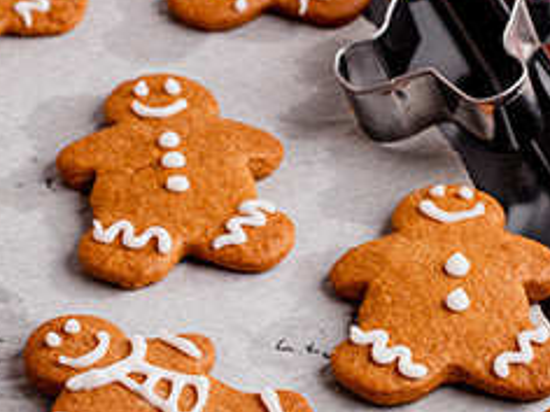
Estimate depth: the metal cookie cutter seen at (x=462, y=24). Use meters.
0.795
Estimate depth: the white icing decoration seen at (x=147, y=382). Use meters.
0.684
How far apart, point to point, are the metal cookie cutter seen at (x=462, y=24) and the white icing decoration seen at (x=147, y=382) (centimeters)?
18.7
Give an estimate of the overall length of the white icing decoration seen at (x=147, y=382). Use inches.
1.7
